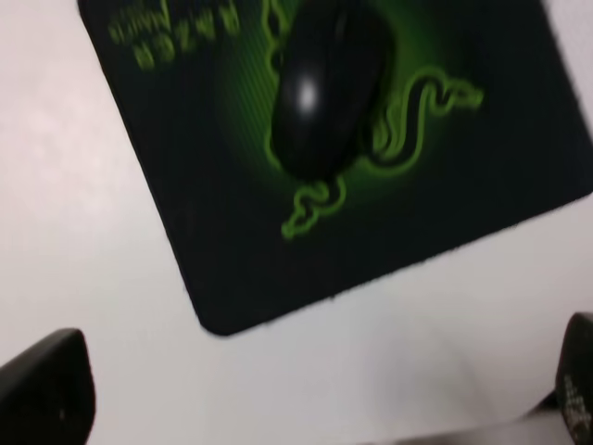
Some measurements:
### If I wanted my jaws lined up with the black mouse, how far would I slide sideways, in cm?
Close to 1.9 centimetres right.

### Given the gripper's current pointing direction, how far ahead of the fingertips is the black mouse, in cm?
Looks like 23.7 centimetres.

